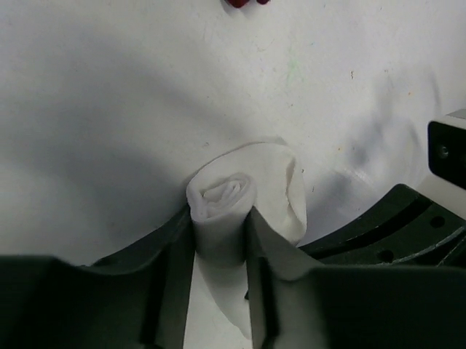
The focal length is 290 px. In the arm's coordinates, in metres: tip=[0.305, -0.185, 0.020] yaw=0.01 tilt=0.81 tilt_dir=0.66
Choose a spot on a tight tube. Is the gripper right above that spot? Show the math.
Tight tube: pixel (221, 206)
Going straight down, the gripper lands at: (207, 201)
Offset right in the picture ≈ -0.009 m (measured in the arm's xy plane; from this camera angle, the point appears right of the landing spot)
Offset up in the picture ≈ 0.012 m
Picture right, in the arm's axes = (cos(yaw), sin(yaw)) = (cos(0.01), sin(0.01)) = (1.000, 0.010)
Picture up, in the arm's axes = (-sin(yaw), cos(yaw)) = (-0.010, 1.000)
Move = offset right × picture right + offset up × picture up = -0.009 × (1.000, 0.010) + 0.012 × (-0.010, 1.000) = (-0.009, 0.012) m
Goal = tip + move = (0.305, -0.185) + (-0.009, 0.012) = (0.296, -0.173) m
Length of the move = √((-0.009)² + 0.012²) = 0.015 m
Lined up (within 0.02 m)? 0.015 < 0.02, so yes
